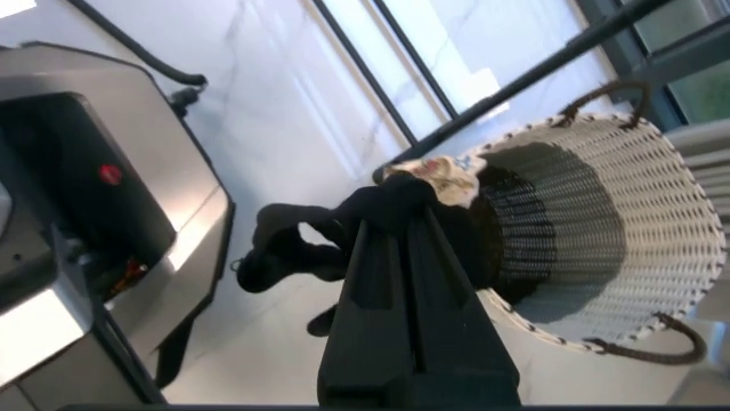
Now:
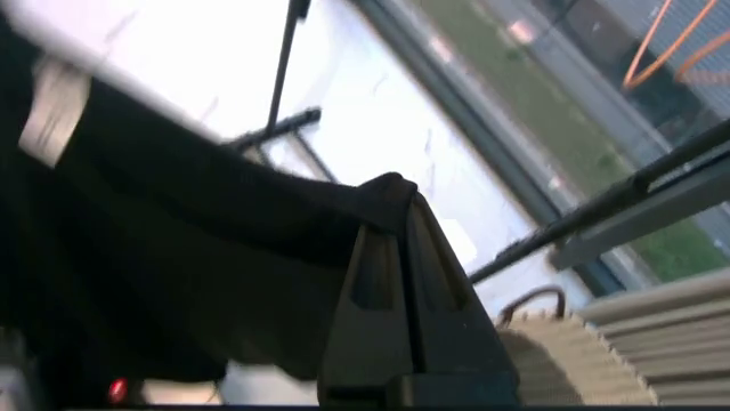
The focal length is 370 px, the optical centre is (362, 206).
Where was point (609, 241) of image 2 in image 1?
[695, 61]
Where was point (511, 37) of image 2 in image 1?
out of view
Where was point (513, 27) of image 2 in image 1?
out of view
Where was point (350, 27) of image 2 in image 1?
out of view
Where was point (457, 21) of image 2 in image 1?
out of view
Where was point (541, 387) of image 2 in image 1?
[577, 213]
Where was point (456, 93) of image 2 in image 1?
out of view
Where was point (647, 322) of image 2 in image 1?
[712, 157]
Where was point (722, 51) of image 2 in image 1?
out of view
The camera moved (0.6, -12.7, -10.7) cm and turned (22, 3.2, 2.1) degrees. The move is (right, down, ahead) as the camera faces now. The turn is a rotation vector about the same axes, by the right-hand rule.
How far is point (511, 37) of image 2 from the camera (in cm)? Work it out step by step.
Same point in image 1: out of view, so can't triangulate
Estimated depth ≈ 128.5 cm
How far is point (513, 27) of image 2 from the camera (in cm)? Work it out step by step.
Same point in image 1: out of view, so can't triangulate
Estimated depth ≈ 126.6 cm
